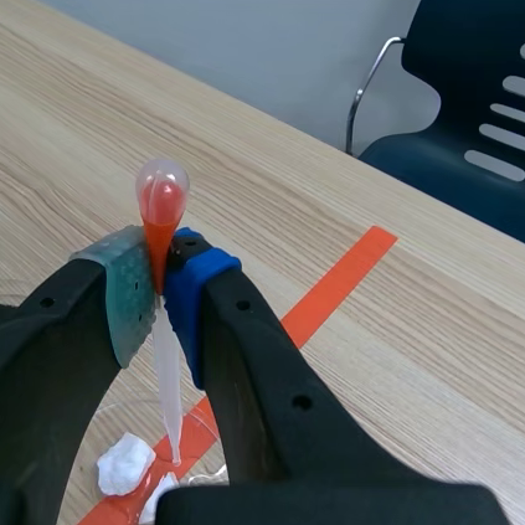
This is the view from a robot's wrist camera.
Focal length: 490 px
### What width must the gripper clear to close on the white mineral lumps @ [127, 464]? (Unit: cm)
Probably around 2.9 cm.

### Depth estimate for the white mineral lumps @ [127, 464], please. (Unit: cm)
The depth is 21.8 cm.

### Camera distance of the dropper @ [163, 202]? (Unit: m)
Roughly 0.093 m.

